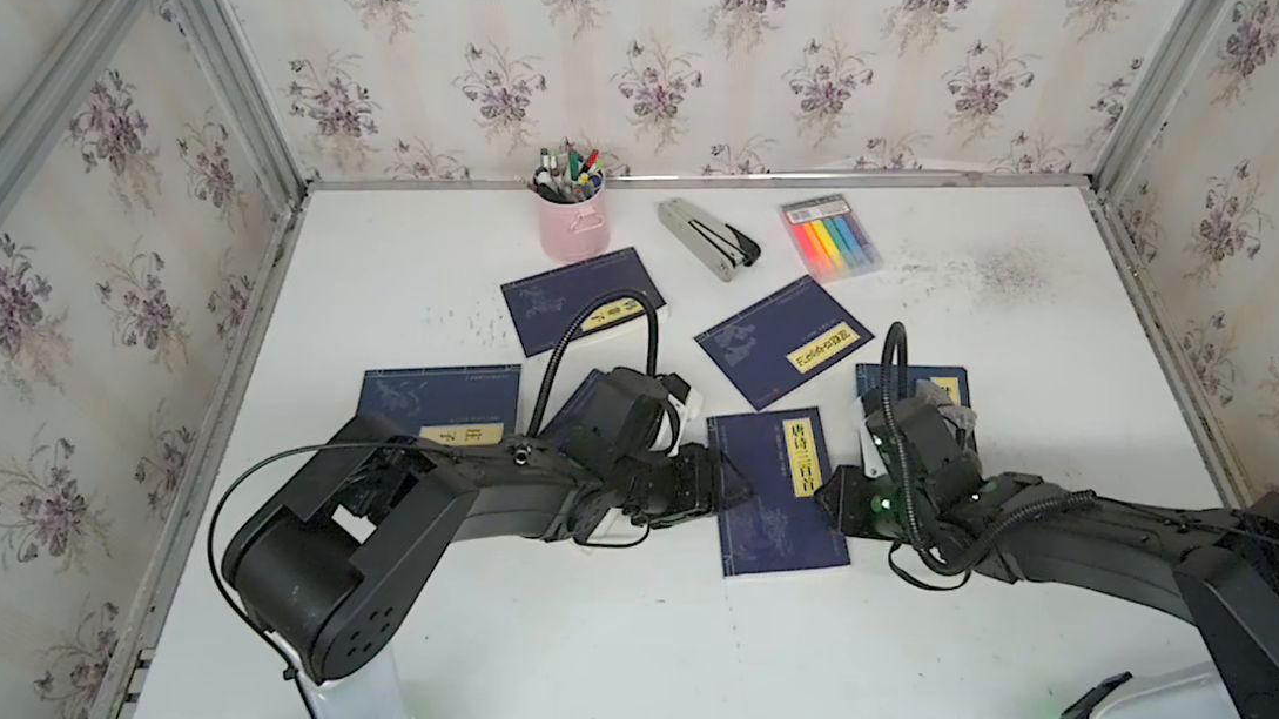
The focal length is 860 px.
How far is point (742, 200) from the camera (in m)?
1.23
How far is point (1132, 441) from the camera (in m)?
0.99
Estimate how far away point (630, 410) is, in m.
0.75
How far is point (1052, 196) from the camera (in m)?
1.25
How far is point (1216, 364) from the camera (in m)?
1.07
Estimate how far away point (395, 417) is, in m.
0.98
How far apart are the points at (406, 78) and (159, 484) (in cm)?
57.2
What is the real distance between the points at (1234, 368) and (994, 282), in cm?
29.0
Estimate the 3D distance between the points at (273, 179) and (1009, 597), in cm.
107.9
